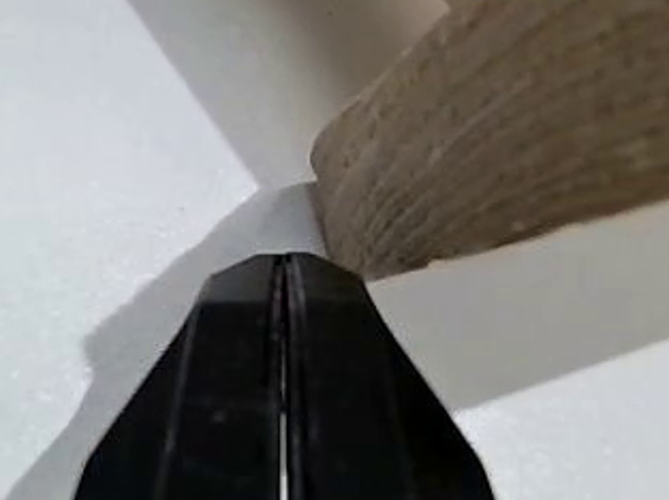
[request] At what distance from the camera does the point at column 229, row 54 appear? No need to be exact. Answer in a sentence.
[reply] The point at column 229, row 54 is at a depth of 12 centimetres.
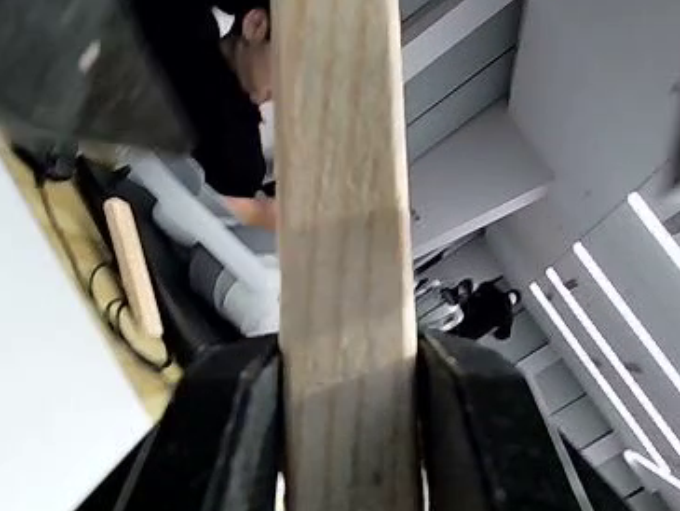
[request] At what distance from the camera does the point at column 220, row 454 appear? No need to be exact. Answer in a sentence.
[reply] The point at column 220, row 454 is at a depth of 6 centimetres.
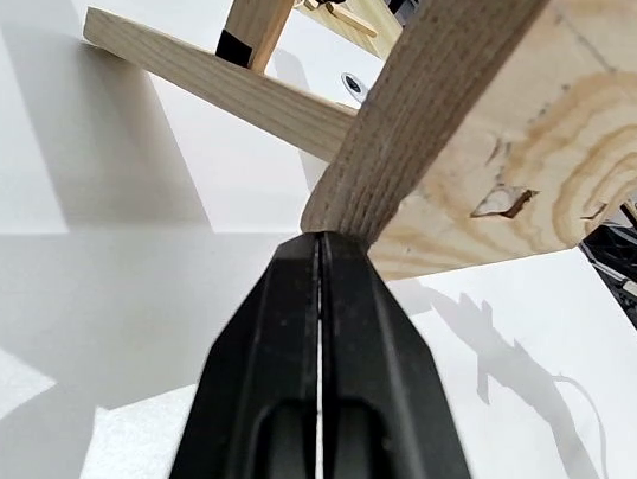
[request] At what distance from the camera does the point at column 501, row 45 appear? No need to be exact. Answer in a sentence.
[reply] The point at column 501, row 45 is at a depth of 7 centimetres.
